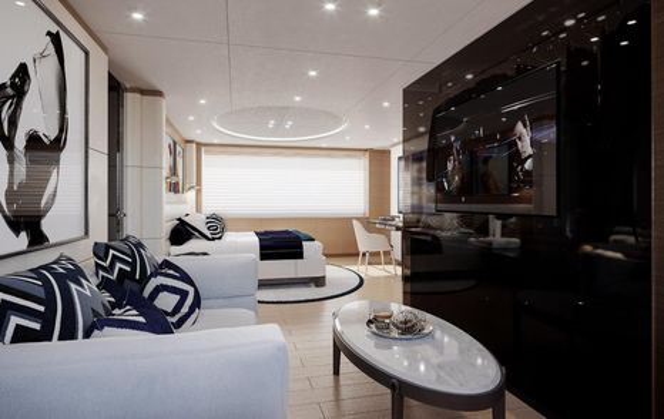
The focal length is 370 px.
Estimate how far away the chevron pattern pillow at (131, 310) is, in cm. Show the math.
Edges: (90, 333), (174, 330)
True span ≈ 29.3 cm
Span in the image = √((174 - 90)² + (333 - 330)²) = 84 px
Distance = focal length × true span / span in the image = 370 × 29.3 / 84 = 129.1 cm
